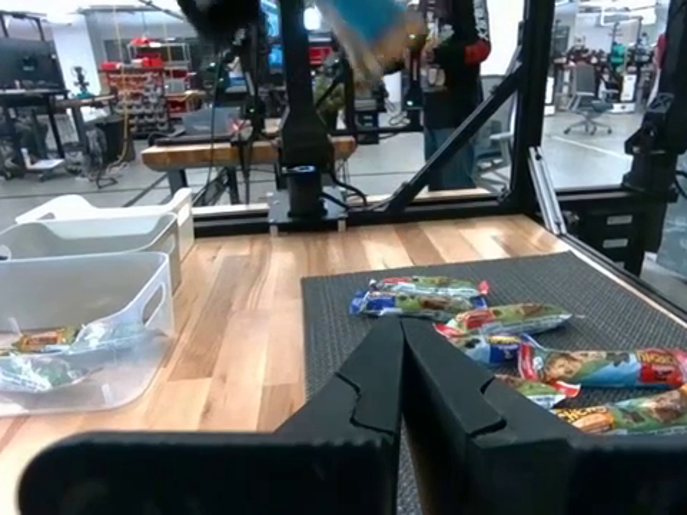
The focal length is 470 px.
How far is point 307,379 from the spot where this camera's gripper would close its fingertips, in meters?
0.297

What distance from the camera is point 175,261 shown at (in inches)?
22.42

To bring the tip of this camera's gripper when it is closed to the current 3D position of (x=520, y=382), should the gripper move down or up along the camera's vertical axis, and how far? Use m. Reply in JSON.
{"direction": "down", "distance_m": 0.072}

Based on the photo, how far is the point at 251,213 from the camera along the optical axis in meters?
0.815

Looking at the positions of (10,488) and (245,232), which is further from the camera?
(245,232)

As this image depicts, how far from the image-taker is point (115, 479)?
0.034 m

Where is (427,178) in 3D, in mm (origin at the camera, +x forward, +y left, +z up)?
(791, -144, 136)

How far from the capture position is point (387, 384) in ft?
0.231

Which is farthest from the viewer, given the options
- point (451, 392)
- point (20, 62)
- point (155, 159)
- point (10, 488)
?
point (20, 62)

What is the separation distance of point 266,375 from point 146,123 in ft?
13.866

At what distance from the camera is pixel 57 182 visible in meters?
4.415

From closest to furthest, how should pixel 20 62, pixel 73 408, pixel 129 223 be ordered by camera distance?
pixel 73 408 < pixel 129 223 < pixel 20 62

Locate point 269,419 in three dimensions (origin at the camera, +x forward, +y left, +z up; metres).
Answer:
(0.349, 0.055, -0.122)

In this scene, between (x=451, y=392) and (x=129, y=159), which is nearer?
(x=451, y=392)

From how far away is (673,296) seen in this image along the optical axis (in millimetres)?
481

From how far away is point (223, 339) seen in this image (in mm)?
465

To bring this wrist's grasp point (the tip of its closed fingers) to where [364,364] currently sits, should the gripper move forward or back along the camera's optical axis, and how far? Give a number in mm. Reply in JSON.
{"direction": "back", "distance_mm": 32}

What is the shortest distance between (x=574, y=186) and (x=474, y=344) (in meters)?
0.574

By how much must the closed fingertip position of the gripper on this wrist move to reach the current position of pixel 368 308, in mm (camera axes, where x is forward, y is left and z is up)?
(371, -11, -32)

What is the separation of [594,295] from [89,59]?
4785 mm

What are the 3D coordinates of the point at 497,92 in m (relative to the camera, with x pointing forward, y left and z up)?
(0.720, -0.243, 0.260)

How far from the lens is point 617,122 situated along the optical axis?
4297 mm

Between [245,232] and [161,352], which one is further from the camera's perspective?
[245,232]

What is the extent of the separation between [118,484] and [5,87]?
536.5 cm

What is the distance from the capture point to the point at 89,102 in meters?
4.101

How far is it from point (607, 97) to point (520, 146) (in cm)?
438.9

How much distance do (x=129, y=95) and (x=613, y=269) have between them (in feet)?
14.199
